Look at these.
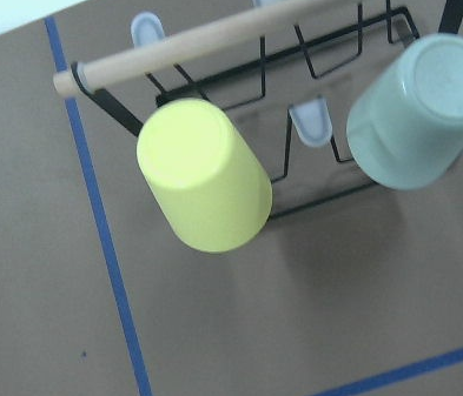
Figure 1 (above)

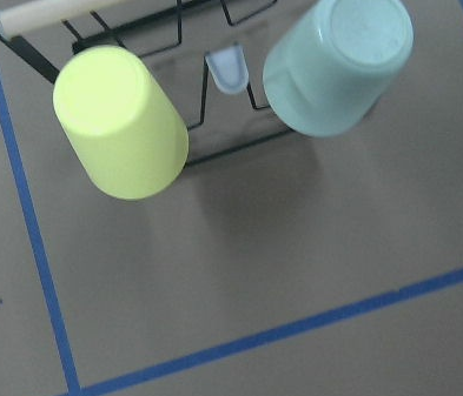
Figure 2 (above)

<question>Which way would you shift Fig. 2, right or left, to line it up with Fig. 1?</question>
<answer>Right.</answer>
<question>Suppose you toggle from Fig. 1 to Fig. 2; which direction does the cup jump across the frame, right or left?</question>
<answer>Left.</answer>
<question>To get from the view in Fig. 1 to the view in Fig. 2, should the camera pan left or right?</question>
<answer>Right.</answer>
